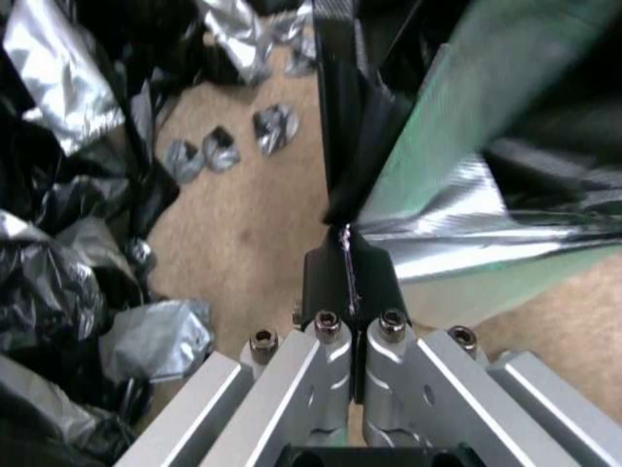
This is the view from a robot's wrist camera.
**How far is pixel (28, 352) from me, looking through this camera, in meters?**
roughly 0.268 meters

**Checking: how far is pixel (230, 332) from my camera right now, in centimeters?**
roughly 37.2 centimeters

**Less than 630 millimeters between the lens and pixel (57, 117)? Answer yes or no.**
yes

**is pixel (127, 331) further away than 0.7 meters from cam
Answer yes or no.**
no

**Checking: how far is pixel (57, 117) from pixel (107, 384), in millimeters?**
roughly 207 millimeters

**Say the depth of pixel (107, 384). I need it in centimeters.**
roughly 31.7 centimeters

